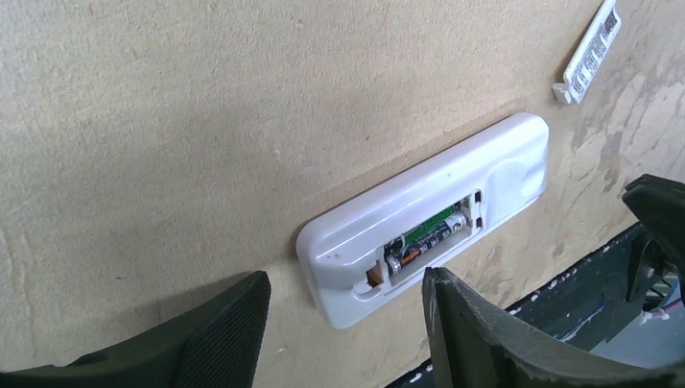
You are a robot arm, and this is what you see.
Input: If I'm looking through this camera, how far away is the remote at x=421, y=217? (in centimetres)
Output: 15.9 centimetres
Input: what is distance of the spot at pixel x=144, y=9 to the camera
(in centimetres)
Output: 11.0 centimetres
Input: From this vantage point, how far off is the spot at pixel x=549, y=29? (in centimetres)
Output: 19.1 centimetres
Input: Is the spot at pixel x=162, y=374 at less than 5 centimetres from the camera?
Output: Nope
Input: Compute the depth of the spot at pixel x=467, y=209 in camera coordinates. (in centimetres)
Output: 17.4 centimetres
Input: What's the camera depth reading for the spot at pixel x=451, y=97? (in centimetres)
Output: 17.4 centimetres
